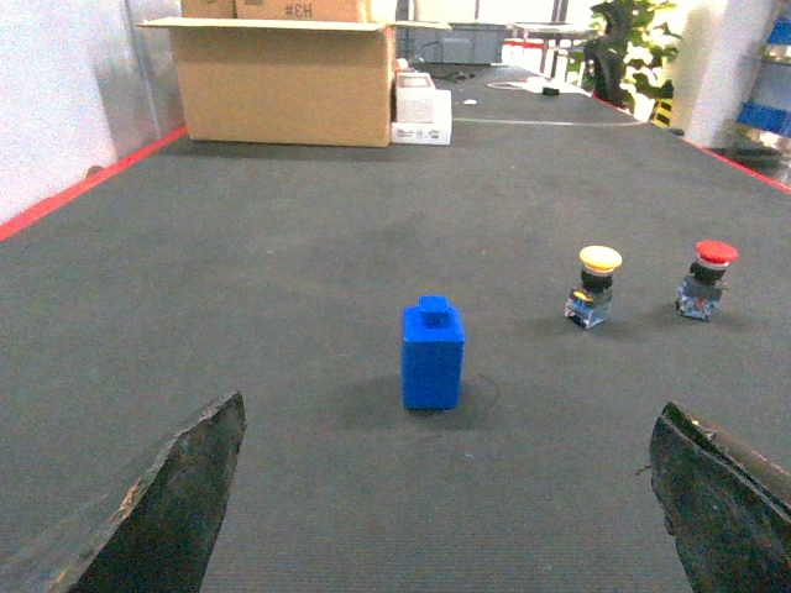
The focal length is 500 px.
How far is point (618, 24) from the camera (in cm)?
185.8
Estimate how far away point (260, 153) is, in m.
1.057
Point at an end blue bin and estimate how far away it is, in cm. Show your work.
Location: (433, 349)
Endpoints: (433, 295), (433, 408)
Span in pixels = 408 - 295 = 113 px
Real span: about 9.3 cm
Depth = focal length * real span / span in pixels = 500 * 9.3 / 113 = 41.2 cm
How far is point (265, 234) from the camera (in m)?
0.716
